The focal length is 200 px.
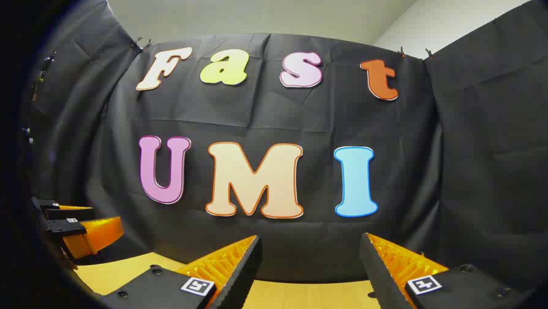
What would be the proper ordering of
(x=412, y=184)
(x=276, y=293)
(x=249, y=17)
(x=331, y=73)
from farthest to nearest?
(x=249, y=17)
(x=331, y=73)
(x=412, y=184)
(x=276, y=293)

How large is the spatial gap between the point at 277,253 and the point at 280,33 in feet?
3.79

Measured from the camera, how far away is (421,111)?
73.5 centimetres

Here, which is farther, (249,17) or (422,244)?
(249,17)

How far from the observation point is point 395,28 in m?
1.36

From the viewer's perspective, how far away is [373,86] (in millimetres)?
783

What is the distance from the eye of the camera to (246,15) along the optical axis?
1.57 metres

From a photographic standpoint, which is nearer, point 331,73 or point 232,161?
point 232,161

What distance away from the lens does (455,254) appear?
1.455 ft

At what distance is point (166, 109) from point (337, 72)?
0.79 m

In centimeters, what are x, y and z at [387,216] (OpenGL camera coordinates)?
(41.3, -27.0, -61.1)

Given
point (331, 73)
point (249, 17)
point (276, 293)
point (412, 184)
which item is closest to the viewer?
point (276, 293)

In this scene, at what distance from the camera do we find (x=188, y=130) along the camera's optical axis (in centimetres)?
73.0

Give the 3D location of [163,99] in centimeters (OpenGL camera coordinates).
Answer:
(-48.5, 25.7, -70.8)

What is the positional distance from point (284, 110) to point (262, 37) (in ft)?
1.59

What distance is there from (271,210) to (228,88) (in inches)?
22.80

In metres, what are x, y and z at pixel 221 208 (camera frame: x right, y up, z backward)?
(-0.198, -0.218, -0.666)

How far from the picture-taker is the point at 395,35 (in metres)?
1.35

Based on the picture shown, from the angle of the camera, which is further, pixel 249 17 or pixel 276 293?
pixel 249 17

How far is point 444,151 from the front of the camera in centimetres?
64.8

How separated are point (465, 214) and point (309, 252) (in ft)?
2.15

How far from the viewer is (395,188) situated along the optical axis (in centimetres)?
63.1

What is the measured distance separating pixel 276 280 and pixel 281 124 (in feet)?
2.24
